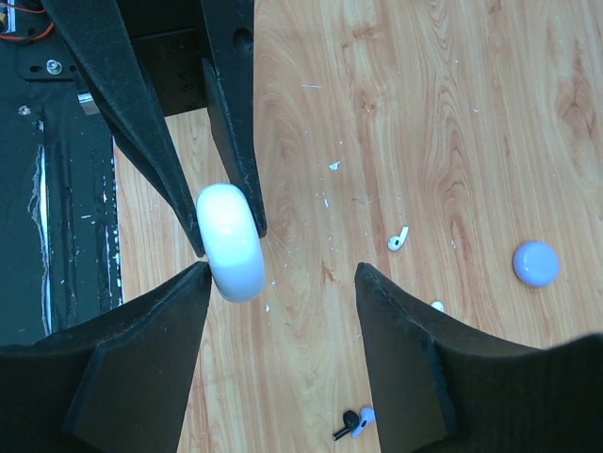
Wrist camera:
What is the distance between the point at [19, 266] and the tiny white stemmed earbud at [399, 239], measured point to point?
About 372mm
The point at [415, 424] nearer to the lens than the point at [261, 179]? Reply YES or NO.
YES
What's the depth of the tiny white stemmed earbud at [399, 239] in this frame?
About 393mm
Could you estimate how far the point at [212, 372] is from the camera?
About 353mm
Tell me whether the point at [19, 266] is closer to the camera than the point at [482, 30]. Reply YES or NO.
YES
